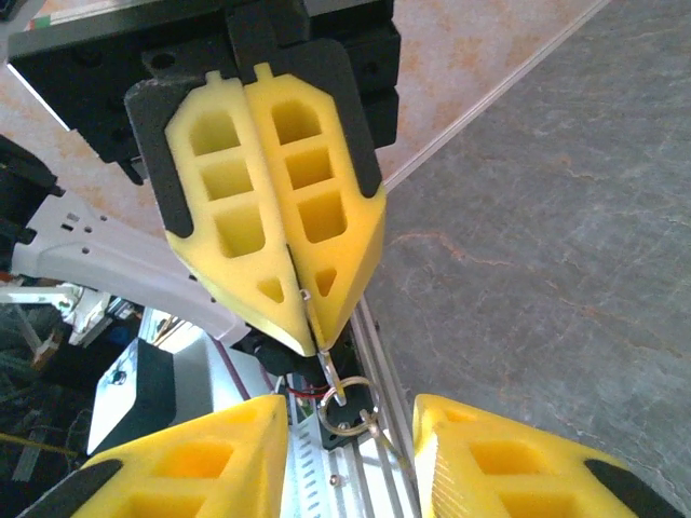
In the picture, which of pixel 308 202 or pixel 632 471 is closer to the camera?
pixel 308 202

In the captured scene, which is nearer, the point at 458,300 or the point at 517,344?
the point at 517,344

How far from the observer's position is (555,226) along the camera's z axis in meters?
0.41

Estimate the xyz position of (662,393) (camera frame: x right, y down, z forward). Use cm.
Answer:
(21.6, 9.5, 28.9)

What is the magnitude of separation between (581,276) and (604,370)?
0.09 meters

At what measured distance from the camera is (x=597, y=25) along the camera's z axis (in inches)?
20.53

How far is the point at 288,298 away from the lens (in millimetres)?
92

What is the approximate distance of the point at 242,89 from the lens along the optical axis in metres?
0.10

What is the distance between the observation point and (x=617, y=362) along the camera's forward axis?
1.039ft

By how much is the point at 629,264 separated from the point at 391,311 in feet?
0.81

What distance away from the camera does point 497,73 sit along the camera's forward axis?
2.156 ft

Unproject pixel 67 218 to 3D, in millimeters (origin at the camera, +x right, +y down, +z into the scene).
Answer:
(-226, -30, 335)

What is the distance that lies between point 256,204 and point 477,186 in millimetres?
463

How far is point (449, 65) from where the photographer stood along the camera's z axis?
63.6 centimetres

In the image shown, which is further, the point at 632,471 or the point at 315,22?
the point at 632,471

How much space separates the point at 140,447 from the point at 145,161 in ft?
0.19

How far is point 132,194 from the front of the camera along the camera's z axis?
0.65 m

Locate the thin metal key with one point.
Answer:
[325,364]
